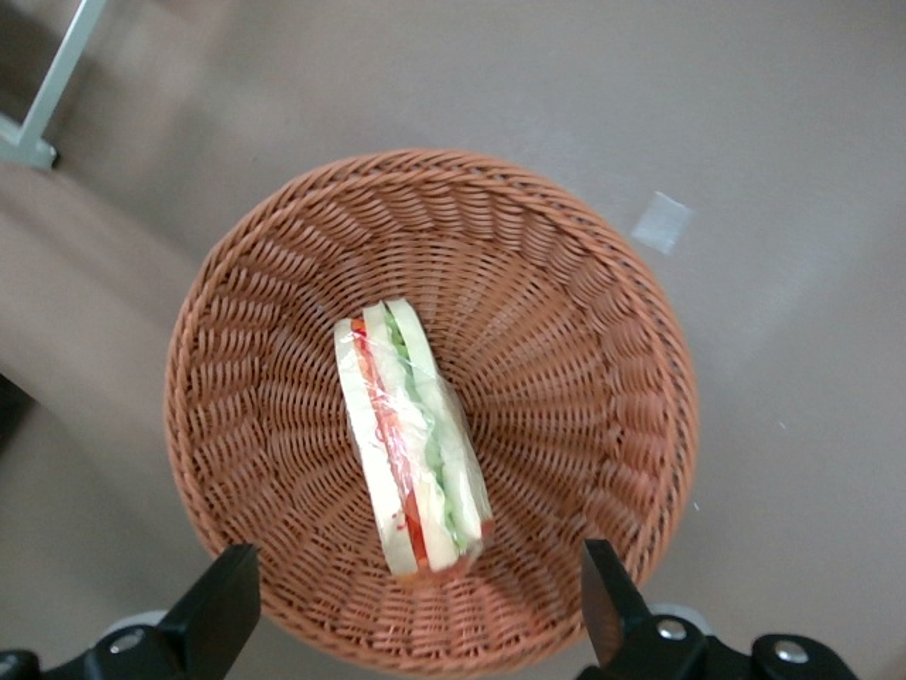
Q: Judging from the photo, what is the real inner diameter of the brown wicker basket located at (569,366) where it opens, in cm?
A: roughly 27.5 centimeters
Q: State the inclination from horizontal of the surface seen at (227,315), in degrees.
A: roughly 59 deg
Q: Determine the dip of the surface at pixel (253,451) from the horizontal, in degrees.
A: roughly 62 deg
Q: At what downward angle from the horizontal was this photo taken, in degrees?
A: roughly 81 deg
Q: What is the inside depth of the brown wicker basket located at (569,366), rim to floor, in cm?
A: roughly 4.7 centimeters
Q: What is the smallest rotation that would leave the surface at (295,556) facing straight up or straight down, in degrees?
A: roughly 60 deg
